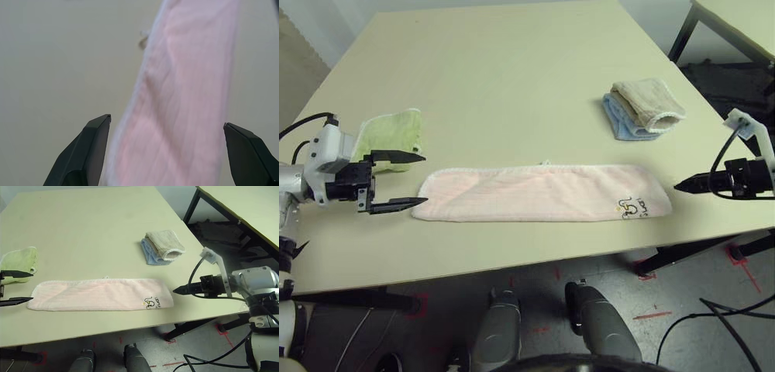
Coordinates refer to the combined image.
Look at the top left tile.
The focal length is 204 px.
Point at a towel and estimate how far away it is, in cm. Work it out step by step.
Location: (186, 93)
Opposite edges: (133, 93), (226, 103)
Size in the image = √((226 - 133)² + (103 - 93)²) = 94 px
Actual size ≈ 10.6 cm
Depth = focal length · actual size / size in the image = 204 · 10.6 / 94 = 23.0 cm
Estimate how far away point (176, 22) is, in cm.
28.6
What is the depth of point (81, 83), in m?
0.288
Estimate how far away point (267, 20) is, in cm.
28.2
